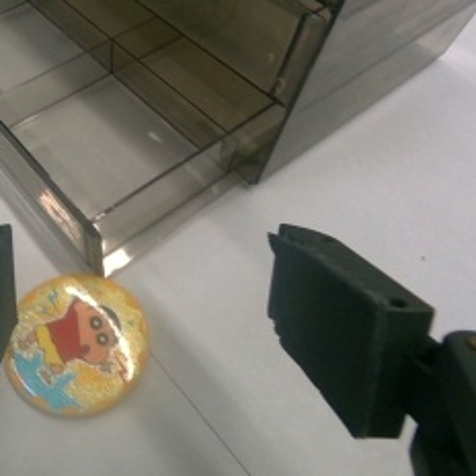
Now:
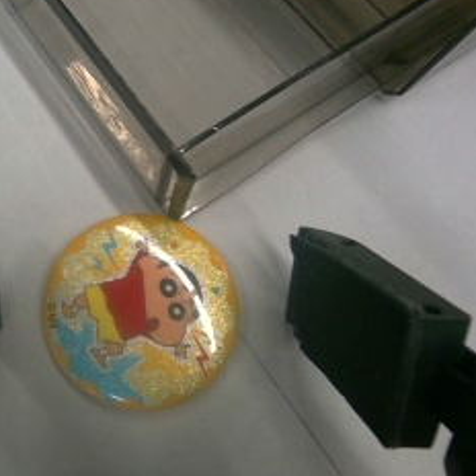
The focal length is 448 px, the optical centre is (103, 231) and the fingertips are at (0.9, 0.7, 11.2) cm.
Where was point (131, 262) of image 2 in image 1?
[69, 307]
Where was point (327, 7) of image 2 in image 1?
[201, 128]
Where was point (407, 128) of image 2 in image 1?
[266, 206]
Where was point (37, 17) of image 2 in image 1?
[3, 147]
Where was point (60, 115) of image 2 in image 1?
[18, 211]
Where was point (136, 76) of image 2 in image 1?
[71, 182]
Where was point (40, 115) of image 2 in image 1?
[2, 212]
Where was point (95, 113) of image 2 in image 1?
[41, 207]
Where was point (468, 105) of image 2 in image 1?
[307, 189]
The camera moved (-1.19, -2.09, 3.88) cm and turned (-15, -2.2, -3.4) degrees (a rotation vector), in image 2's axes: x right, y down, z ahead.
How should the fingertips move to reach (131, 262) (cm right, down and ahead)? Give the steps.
Same point in image 1: (69, 307)
Lens distortion: small
Without the rotation = (69, 307) rotated by (15, 2.2, 3.4) degrees = (86, 187)
Shift in y = 187 - 262 = -75 px
Pixels from centre = 187 - 231 = -44 px
Depth = (focal length · move down - pixels from centre · move ahead) / shift = (448 · (-2.09) - (-44) · 3.88) / (-75) = (-936.32 - (-170.72)) / (-75) = -765.6 / (-75) = 10.2 cm
Right of the camera = (x - centre x) · depth / focal length = (131 - 103) · 10.2 / 448 = 0.6 cm
Down from the camera = (y - centre y) · depth / focal length = (262 - 231) · 10.2 / 448 = 0.7 cm
Offset = (right, down, depth) - fingertips = (0.6, 0.7, 10.2) - (0.9, 0.7, 11.2) = (-0.3, 0.0, -1.0) cm
Between the fingers? yes
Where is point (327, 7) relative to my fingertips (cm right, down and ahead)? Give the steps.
Same point in image 1: (201, 128)
Lens distortion: small
Without the rotation = (201, 128) rotated by (15, 2.2, 3.4) degrees = (241, -1)
Shift in x = 241 - 327 = -86 px
Pixels from centre = 241 - 103 = 138 px
Depth = (focal length · move right - pixels from centre · move ahead) / shift = (448 · (-1.19) - 138 · 3.88) / (-86) = (-533.12 - 535.44) / (-86) = -1068.56 / (-86) = 12.4 cm
Right of the camera = (x - centre x) · depth / focal length = (327 - 103) · 12.4 / 448 = 6.2 cm
Down from the camera = (y - centre y) · depth / focal length = (7 - 231) · 12.4 / 448 = -6.2 cm
Offset = (right, down, depth) - fingertips = (6.2, -6.2, 12.4) - (0.9, 0.7, 11.2) = (5.3, -6.9, 1.2) cm
Between the fingers? no
